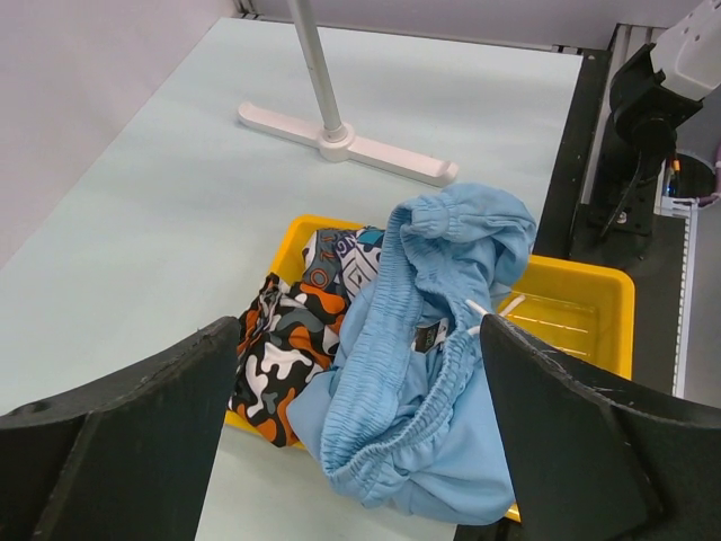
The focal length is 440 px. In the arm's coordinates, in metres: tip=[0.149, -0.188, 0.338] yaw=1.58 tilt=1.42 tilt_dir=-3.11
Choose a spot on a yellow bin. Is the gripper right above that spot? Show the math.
Yellow bin: at (577, 307)
Going straight down, the gripper lands at: (399, 431)
Offset right in the picture ≈ 0.191 m
Offset up in the picture ≈ 0.151 m
Picture right, in the arm's axes = (cos(yaw), sin(yaw)) = (cos(1.58), sin(1.58)) = (-0.009, 1.000)
Picture up, in the arm's axes = (-sin(yaw), cos(yaw)) = (-1.000, -0.009)
Move = offset right × picture right + offset up × picture up = 0.191 × (-0.009, 1.000) + 0.151 × (-1.000, -0.009) = (-0.153, 0.190) m
Target = tip + move = (0.149, -0.188) + (-0.153, 0.190) = (-0.004, 0.002) m
Length of the move = √((-0.153)² + 0.190²) = 0.244 m
Lined up (within 0.02 m)? 0.244 ≥ 0.02, so no
